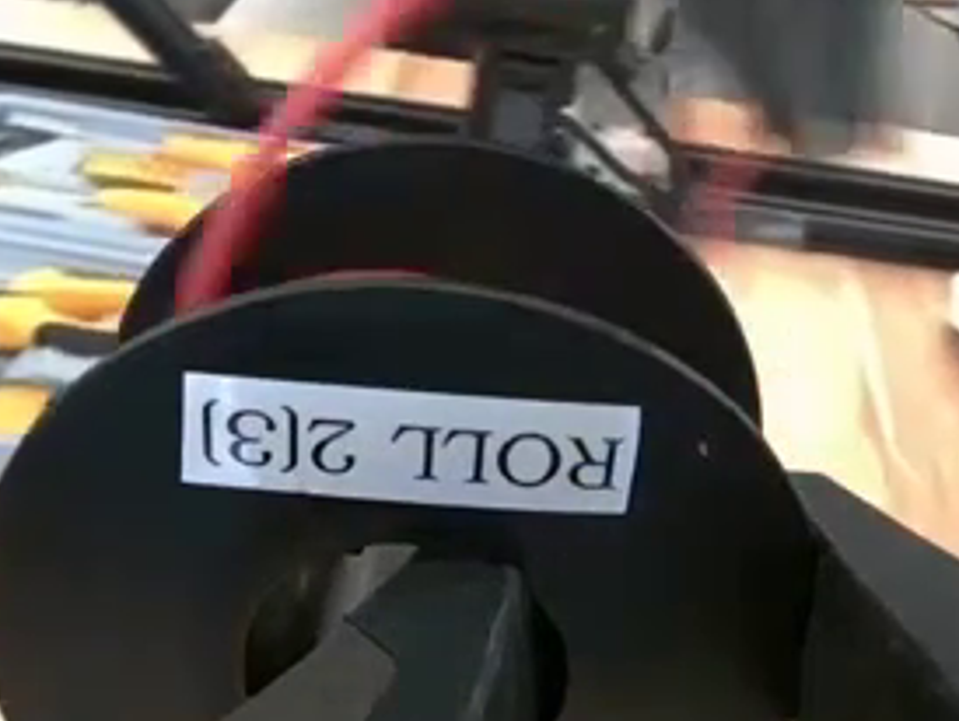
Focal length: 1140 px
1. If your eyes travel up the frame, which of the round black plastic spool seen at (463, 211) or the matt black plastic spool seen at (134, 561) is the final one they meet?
the round black plastic spool
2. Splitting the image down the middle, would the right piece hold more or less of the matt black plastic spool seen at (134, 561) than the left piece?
less
